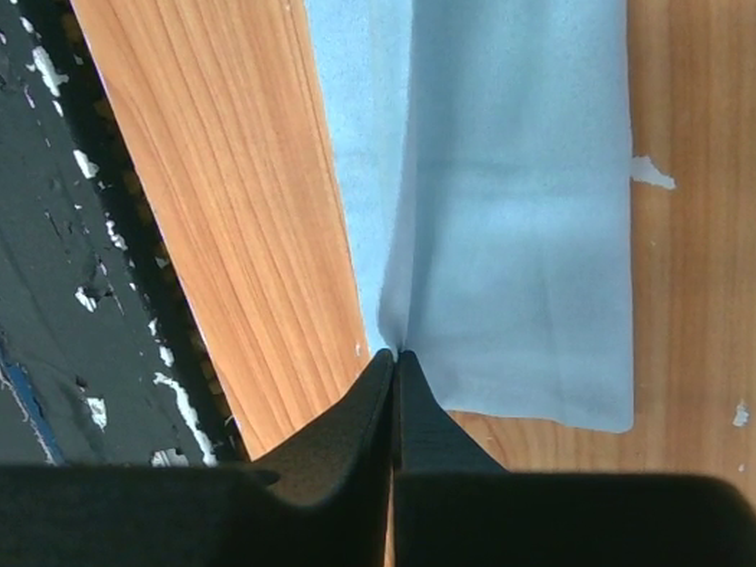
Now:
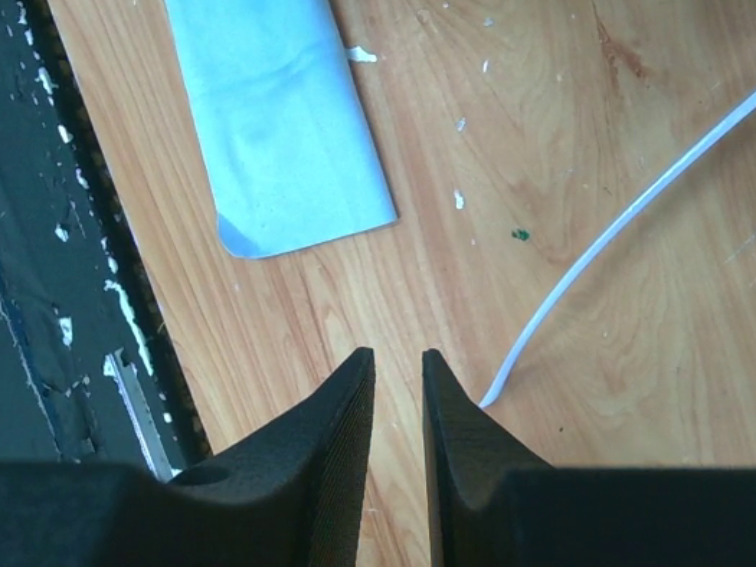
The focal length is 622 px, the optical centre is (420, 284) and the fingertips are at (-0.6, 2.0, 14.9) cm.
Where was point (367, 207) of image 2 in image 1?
[590, 394]
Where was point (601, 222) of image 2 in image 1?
out of view
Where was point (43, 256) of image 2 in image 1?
[59, 320]
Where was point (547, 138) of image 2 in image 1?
out of view
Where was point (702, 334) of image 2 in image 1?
out of view
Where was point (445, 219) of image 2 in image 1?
[709, 432]
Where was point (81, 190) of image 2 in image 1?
[115, 250]
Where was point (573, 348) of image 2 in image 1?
out of view
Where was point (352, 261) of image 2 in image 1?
[543, 446]
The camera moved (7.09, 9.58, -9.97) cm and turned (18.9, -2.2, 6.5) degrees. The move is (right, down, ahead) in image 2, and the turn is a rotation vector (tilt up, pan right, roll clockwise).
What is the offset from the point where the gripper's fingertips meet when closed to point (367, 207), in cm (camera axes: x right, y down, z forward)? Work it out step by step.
Same point in image 1: (590, 394)
Lens distortion: small
Without the rotation = (590, 394) rotated by (-18.9, 2.2, -6.5) degrees = (664, 605)
Disparity in y = 605 − 207 = 398 px
Pixels from centre = 605 − 284 = 321 px
Depth = (focal length × move down − pixels from centre × move ahead) ÷ disparity = (622 × 9.58 − 321 × (-9.97)) ÷ 398 = (5958.76 − (-3200.37)) ÷ 398 = 9159.13 ÷ 398 = 23.0 cm
Right of the camera = (x − centre x) × depth ÷ focal length = (367 − 420) × 23.0 ÷ 622 = -2.0 cm
Down from the camera = (y − centre y) × depth ÷ focal length = (207 − 284) × 23.0 ÷ 622 = -2.8 cm
From the fingertips = (right, down, depth) − fingertips = (-2.0, -2.8, 23.0) − (-0.6, 2.0, 14.9) = (-1.4, -4.8, 8.1) cm
Would the fingertips close on that exact spot? no
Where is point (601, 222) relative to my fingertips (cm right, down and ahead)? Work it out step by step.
Same point in image 1: out of view, so can't triangulate
Depth by eye ≈ 21.2 cm
Right of the camera = (x − centre x) × depth ÷ focal length = (601 − 420) × 21.2 ÷ 622 = 6.2 cm
Down from the camera = (y − centre y) × depth ÷ focal length = (222 − 284) × 21.2 ÷ 622 = -2.1 cm
From the fingertips = (right, down, depth) − fingertips = (6.2, -2.1, 21.2) − (-0.6, 2.0, 14.9) = (6.8, -4.1, 6.3) cm
Would the fingertips close on that exact spot? no
